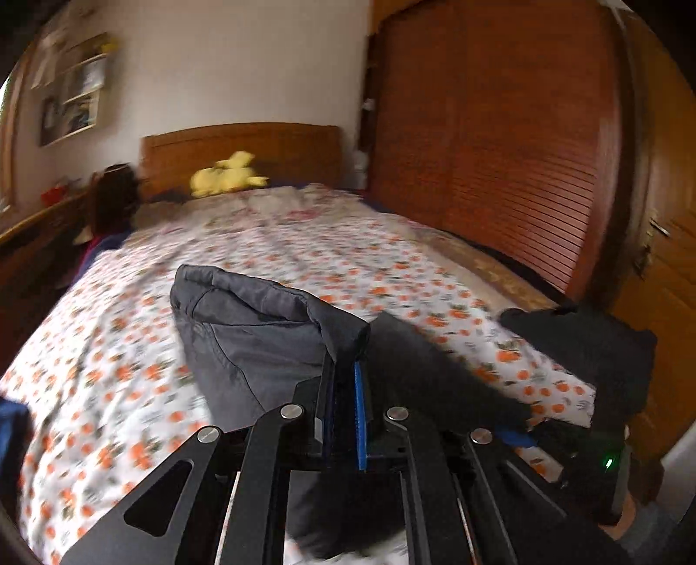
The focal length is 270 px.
1. Give the depth of point <315, 229> relative to the camera.
[1] 57cm [2] 108cm [3] 206cm [4] 392cm
2
2. Compared with point <414, 396>, is point <160, 368> farther from the camera?
[1] Yes [2] No
1
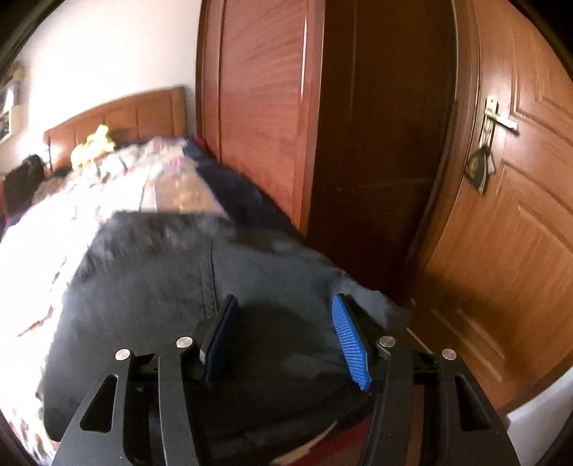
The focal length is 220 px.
3. Give the depth of point <276, 195> relative to the camera.
[1] 53cm [2] 28cm
1
4. Compared with point <342, 58>, is point <470, 300> farther from the camera?
[1] No [2] Yes
2
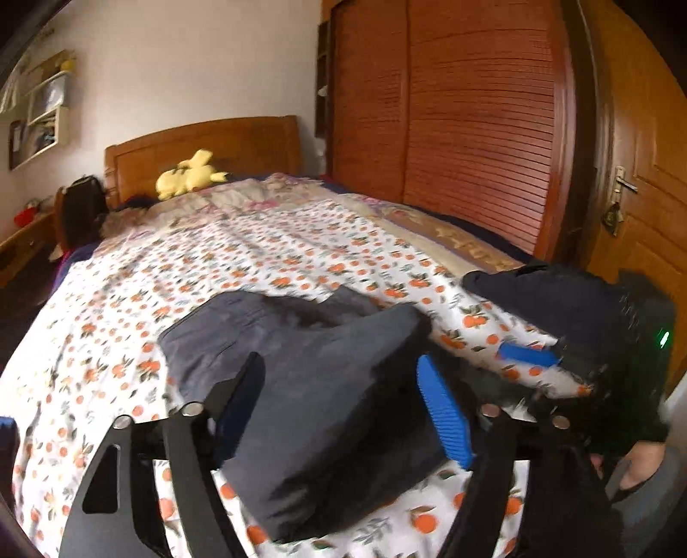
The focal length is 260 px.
5. Give the depth of point <385, 445> relative to the camera.
[1] 42cm [2] 22cm [3] 6cm [4] 12cm
2
6. Compared with point <235, 106>, is point <158, 242> farther from the camera?
[1] Yes [2] No
2
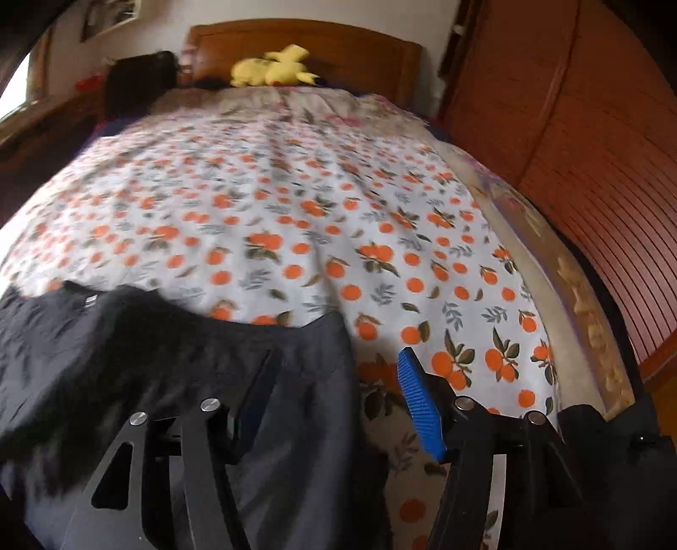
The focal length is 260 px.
7. Give the depth of point <215, 130> relative to the camera.
[1] 23cm [2] 60cm [3] 15cm [4] 37cm
2
8. Compared with point <310, 150>, is point <187, 392> farther from the camera?
[1] Yes [2] No
2
